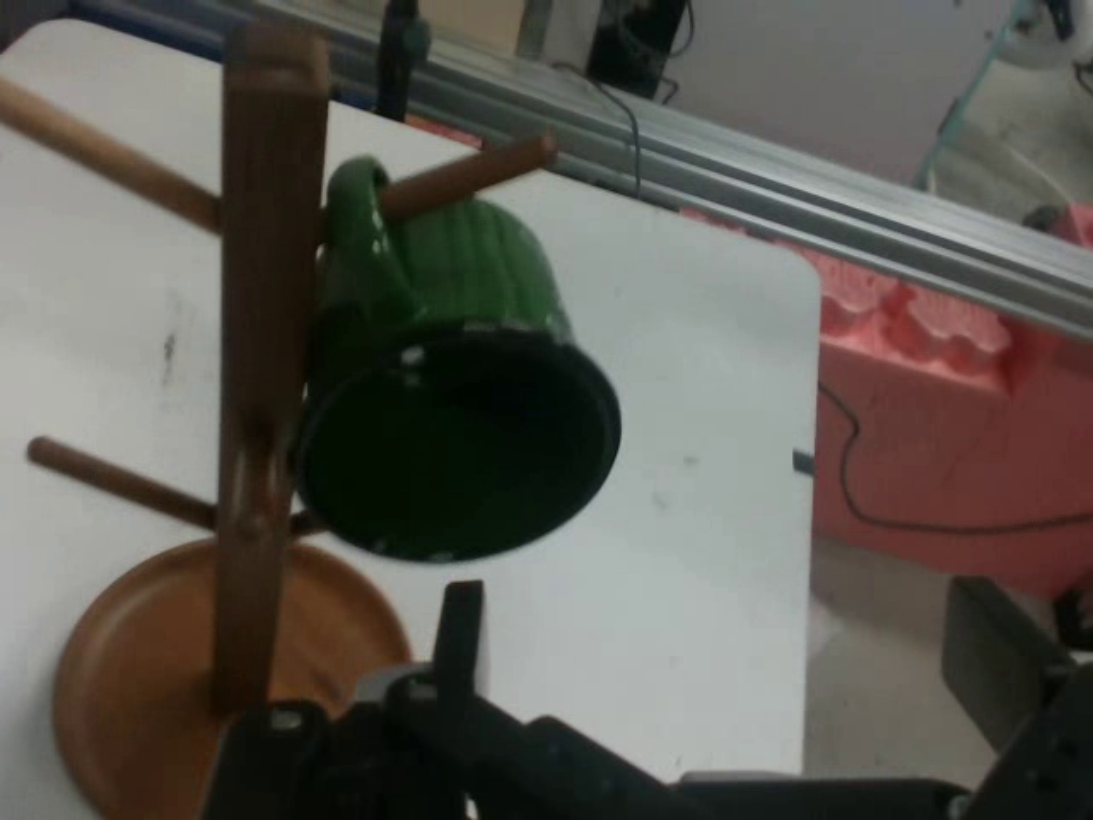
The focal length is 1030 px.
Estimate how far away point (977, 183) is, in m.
2.090
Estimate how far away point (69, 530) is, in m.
0.492
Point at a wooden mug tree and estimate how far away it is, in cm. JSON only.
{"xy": [229, 622], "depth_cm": 38.2}
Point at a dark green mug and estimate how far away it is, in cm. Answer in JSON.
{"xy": [461, 427], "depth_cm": 34.0}
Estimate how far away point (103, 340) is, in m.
0.571
